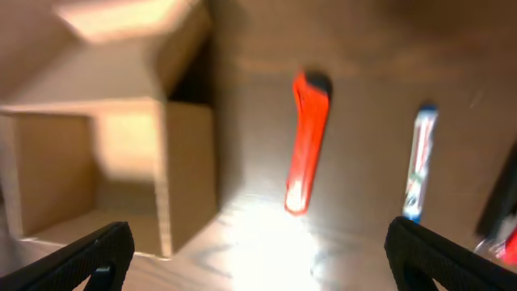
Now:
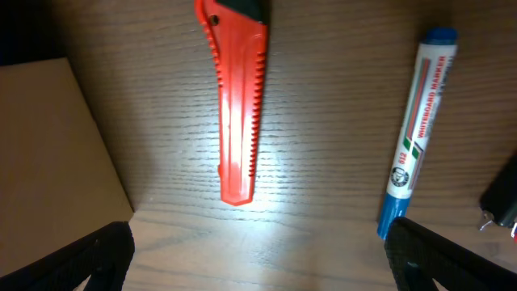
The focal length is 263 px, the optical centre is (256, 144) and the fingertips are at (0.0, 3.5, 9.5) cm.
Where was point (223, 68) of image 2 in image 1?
[302, 122]
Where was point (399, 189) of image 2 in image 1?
[410, 209]
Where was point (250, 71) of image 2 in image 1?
[317, 124]
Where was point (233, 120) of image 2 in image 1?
[301, 154]
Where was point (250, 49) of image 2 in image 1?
[319, 112]
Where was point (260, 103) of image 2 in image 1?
[320, 144]
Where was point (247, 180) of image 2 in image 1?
[305, 195]
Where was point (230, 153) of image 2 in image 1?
[297, 175]
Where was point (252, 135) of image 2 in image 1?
[312, 165]
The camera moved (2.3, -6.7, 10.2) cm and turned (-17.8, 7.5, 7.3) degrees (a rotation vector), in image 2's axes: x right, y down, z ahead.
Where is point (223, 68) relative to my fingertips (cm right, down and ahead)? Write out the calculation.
Same point in image 1: (302, 122)
Lens distortion: small
With the camera's turn undone = (302, 122) rotated by (17.8, -7.5, -7.3) degrees = (260, 32)
Parallax in x = 260 - 223 = 37 px
Pixels from centre = 260 - 256 = 4 px
Depth = (focal length * move right - pixels from centre * move ahead) / parallax = (263 * 2.3 - 4 * 10.2) / 37 = (604.9 - 40.8) / 37 = 564.1 / 37 = 15.2 cm
Right of the camera = (x - centre x) * depth / focal length = (223 - 256) * 15.2 / 263 = -1.9 cm
Down from the camera = (y - centre y) * depth / focal length = (68 - 144) * 15.2 / 263 = -4.4 cm
Offset = (right, down, depth) - fingertips = (-1.9, -4.4, 15.2) - (0.0, 3.5, 9.5) = (-1.9, -7.9, 5.7) cm
If I closed now, would that point be between the fingertips? no
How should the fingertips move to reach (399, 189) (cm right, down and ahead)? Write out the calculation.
Same point in image 1: (410, 209)
Lens distortion: small
With the camera's turn undone = (410, 209) rotated by (17.8, -7.5, -7.3) degrees = (366, 108)
Parallax in y = 108 - 189 = -81 px
Pixels from centre = 108 - 144 = -36 px
Depth = (focal length * move down - pixels from centre * move ahead) / parallax = (263 * (-6.7) - (-36) * 10.2) / (-81) = (-1762.1 - (-367.2)) / (-81) = -1394.9 / (-81) = 17.2 cm
Right of the camera: about 9.5 cm
Down from the camera: about 3.0 cm
Offset = (right, down, depth) - fingertips = (9.5, 3.0, 17.2) - (0.0, 3.5, 9.5) = (9.5, -0.5, 7.7) cm
If I closed now, would that point be between the fingertips? no
